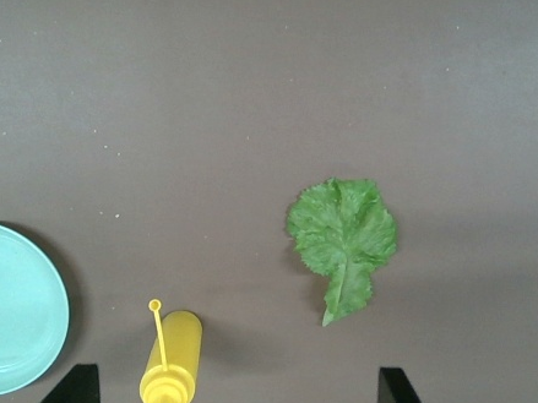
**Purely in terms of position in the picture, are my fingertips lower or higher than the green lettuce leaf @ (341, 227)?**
Lower

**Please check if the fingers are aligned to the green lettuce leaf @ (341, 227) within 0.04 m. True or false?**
False

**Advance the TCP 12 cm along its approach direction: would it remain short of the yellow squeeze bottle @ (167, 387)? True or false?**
True

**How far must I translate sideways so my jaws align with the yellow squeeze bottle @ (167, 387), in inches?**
3.0 in left

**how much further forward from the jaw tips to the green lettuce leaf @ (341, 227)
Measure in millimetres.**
Approx. 369 mm

